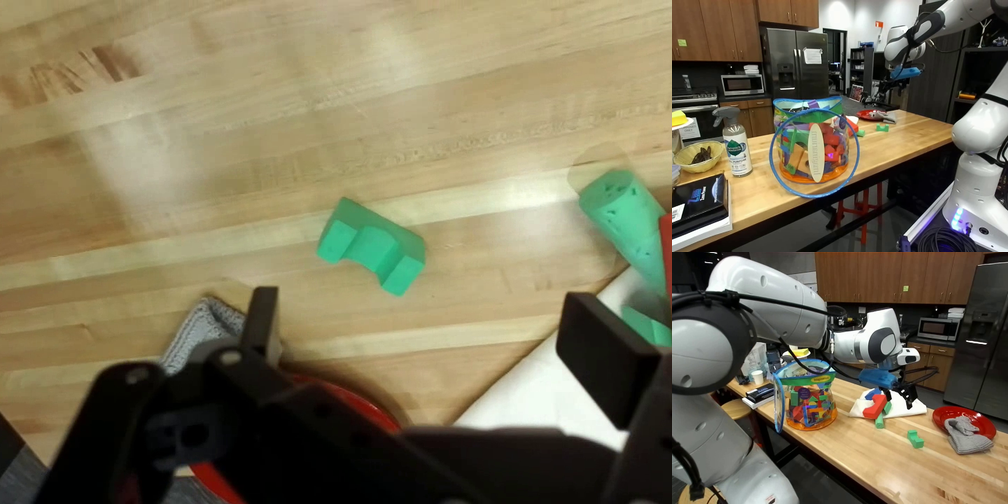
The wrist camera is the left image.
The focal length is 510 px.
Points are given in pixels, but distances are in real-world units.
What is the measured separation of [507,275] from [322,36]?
0.757ft

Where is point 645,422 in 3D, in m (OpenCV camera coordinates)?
(0.053, 0.029, 0.090)

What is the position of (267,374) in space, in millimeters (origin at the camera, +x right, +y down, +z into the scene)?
(-14, 26, 107)

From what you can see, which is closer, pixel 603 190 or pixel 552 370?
pixel 603 190

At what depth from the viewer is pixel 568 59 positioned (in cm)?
32.8

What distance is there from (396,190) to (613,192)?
14.6 cm

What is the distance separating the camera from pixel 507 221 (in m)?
0.392

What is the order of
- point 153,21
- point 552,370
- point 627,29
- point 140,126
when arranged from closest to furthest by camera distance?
point 627,29
point 153,21
point 140,126
point 552,370

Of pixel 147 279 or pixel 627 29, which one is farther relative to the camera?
pixel 147 279

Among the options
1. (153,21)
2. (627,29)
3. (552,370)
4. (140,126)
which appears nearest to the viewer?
(627,29)

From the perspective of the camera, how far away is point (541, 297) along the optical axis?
421mm

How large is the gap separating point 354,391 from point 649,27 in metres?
0.377

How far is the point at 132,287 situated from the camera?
47.7 centimetres

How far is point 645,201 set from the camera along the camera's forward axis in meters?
0.335

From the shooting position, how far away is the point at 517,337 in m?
0.444

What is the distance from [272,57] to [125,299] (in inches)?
10.83

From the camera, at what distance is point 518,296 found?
42.3 centimetres

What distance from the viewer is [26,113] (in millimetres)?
397

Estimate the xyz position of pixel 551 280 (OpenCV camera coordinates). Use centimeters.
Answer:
(17.1, 2.3, 41.2)

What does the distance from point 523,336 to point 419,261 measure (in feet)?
0.432

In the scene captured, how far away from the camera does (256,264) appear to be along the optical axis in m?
0.445

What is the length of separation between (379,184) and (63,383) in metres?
0.428
